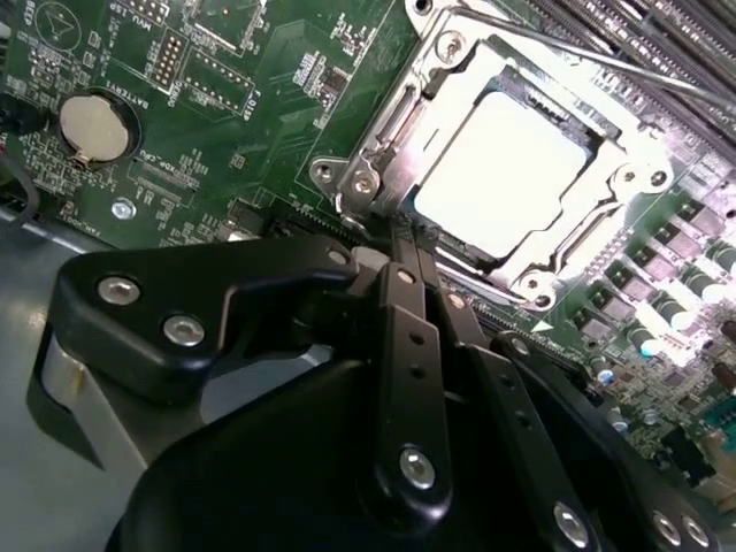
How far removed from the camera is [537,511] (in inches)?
2.53

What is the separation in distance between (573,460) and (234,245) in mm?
83

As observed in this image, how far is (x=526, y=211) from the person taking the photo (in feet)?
0.480

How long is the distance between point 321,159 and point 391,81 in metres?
0.032

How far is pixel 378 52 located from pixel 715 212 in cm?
12.1

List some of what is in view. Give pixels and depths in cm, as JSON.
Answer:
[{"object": "thin metal locking lever", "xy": [575, 52], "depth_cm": 12.8}, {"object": "cpu cover", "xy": [599, 223], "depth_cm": 15.1}, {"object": "coin battery", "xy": [93, 127], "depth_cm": 13.5}]

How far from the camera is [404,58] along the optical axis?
13.1 centimetres

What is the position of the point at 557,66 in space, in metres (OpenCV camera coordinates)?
(0.055, -0.059, 0.130)

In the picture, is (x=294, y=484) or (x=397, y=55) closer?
(x=294, y=484)

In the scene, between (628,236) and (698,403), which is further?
(698,403)

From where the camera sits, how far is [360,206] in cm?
14.9

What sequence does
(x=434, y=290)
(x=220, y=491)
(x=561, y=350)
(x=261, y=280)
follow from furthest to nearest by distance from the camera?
(x=561, y=350)
(x=434, y=290)
(x=261, y=280)
(x=220, y=491)

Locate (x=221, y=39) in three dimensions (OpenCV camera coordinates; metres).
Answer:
(-0.041, -0.067, 0.129)

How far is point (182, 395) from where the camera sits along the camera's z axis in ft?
0.228

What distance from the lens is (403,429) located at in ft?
0.222

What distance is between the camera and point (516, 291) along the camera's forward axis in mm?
164

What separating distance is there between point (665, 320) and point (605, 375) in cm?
3.0

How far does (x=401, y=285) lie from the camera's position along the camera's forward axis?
4.34 inches
